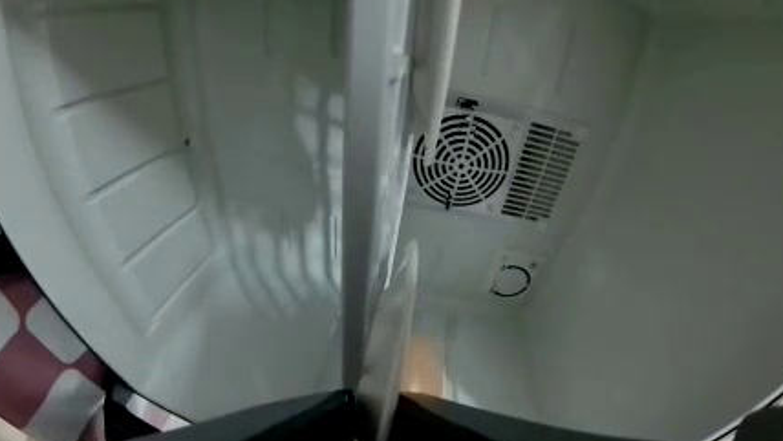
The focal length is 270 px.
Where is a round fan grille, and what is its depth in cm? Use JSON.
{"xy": [471, 163], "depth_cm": 22.0}
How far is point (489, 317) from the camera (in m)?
0.310
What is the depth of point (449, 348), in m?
0.278
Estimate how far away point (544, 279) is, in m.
0.273
